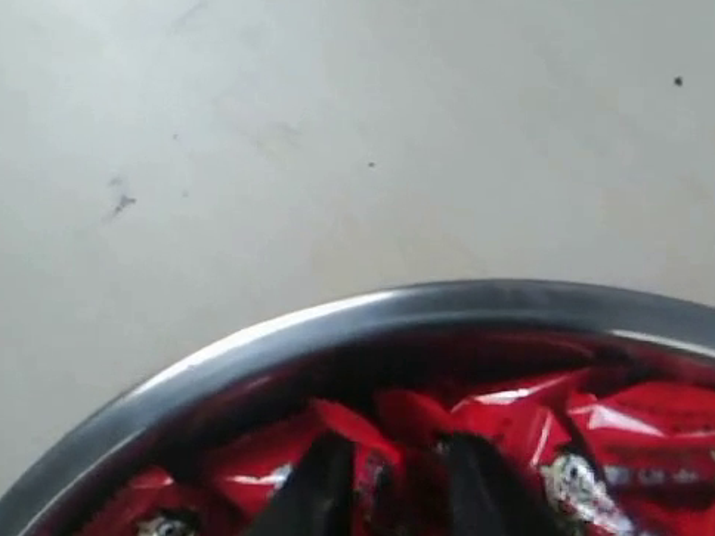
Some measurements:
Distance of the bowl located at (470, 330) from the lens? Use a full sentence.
From the viewpoint of this photo, the bowl located at (470, 330) is 4.7 in away.

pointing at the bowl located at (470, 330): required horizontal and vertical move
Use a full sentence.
Lining up the fingers on the bowl located at (470, 330) means moving them 0.5 in right and 1.0 in up.

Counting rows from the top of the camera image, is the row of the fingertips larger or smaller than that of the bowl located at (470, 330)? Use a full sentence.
The row number is larger for the fingertips.

